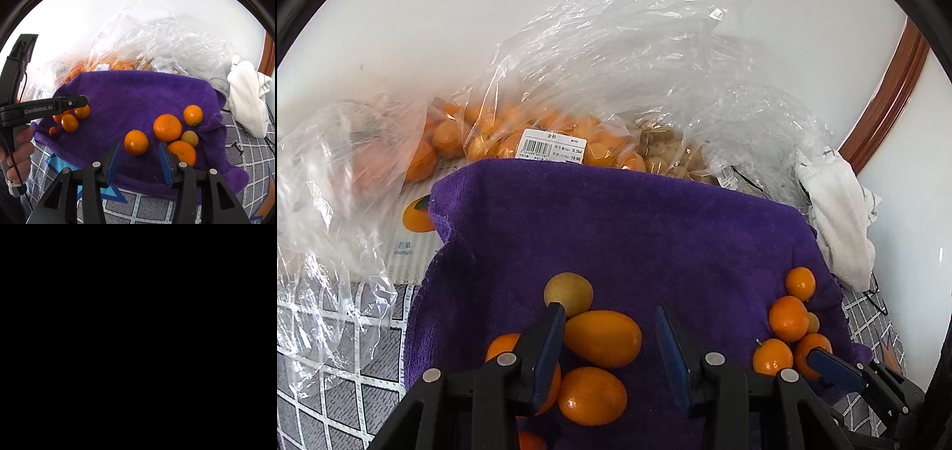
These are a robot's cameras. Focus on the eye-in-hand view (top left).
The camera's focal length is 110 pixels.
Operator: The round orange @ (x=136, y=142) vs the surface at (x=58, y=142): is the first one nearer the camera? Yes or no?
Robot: Yes
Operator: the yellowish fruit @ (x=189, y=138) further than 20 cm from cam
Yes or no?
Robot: No
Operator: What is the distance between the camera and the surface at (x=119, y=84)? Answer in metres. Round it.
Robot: 0.23 m
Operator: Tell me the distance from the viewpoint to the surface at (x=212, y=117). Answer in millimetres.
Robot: 121 mm
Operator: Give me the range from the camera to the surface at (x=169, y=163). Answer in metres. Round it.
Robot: 0.08 m
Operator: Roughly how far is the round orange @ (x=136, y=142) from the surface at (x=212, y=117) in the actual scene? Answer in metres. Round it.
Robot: 0.11 m
